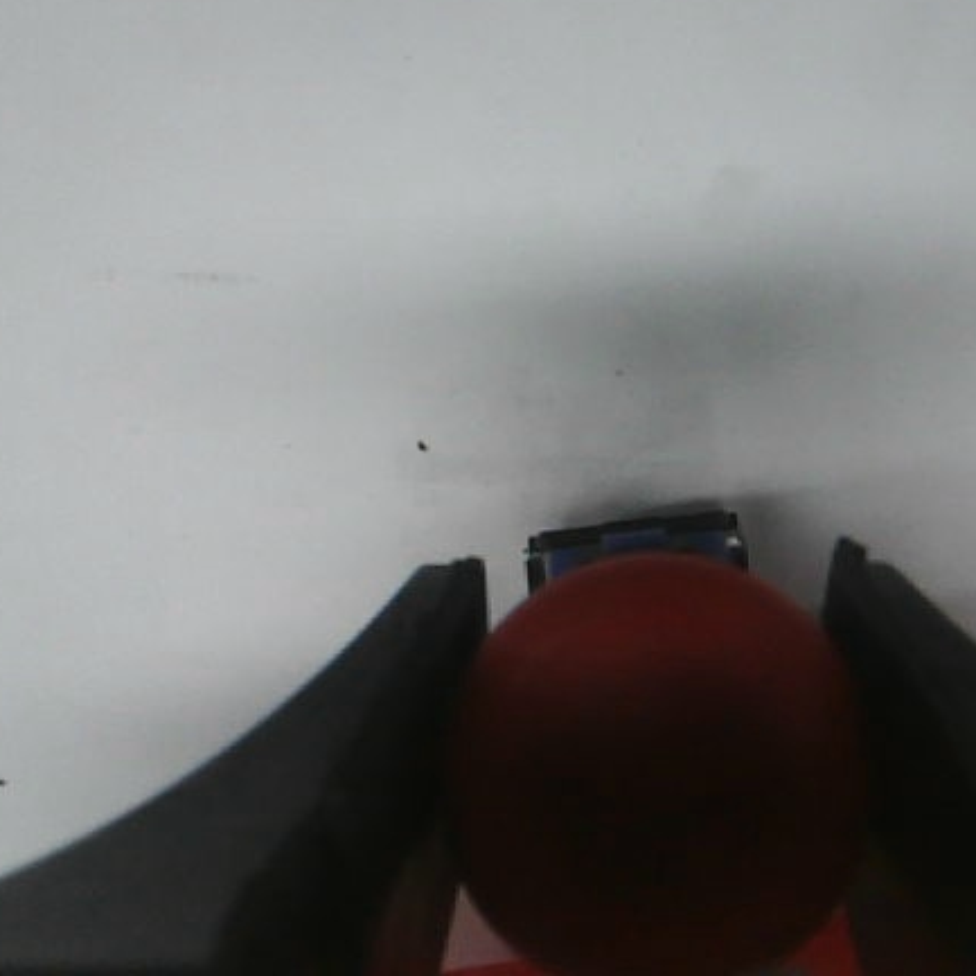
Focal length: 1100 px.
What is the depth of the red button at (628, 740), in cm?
9.9
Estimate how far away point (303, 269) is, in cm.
17.7
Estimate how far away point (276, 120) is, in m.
0.18
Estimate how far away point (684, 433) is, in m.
0.18
